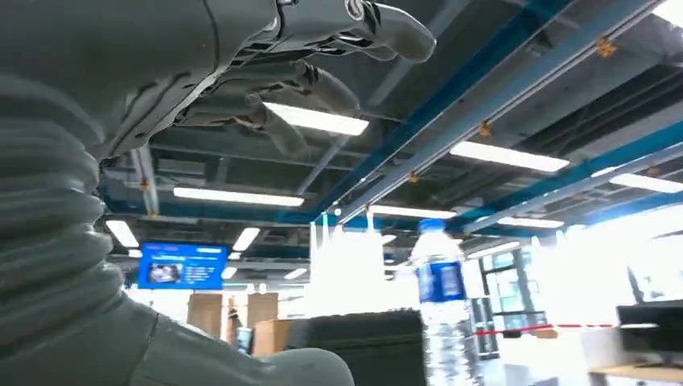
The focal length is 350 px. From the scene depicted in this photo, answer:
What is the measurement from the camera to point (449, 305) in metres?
0.425

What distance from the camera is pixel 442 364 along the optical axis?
0.402m

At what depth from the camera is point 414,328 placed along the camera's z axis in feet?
1.630

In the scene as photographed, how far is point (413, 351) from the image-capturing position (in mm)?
484

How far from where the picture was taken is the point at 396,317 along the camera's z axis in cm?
50.5

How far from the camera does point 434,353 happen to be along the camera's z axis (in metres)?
0.412

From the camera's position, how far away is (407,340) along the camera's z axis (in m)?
0.488

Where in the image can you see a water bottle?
(442, 305)
